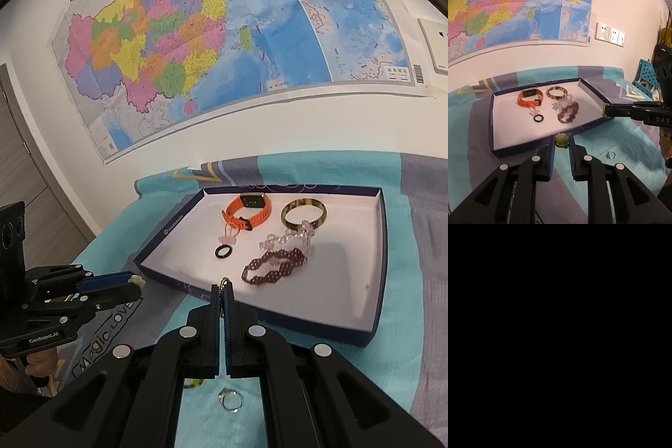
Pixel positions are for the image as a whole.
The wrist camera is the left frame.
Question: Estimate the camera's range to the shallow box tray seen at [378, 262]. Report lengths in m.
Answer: Roughly 0.166 m from the viewpoint.

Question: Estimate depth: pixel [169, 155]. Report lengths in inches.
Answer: I'd estimate 20.1 in.

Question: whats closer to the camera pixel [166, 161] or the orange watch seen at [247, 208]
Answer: The orange watch seen at [247, 208] is closer.

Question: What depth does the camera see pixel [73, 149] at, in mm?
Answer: It's 783 mm away.

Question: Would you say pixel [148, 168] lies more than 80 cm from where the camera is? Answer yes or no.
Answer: no

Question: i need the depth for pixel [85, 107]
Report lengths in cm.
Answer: It's 53.9 cm away.

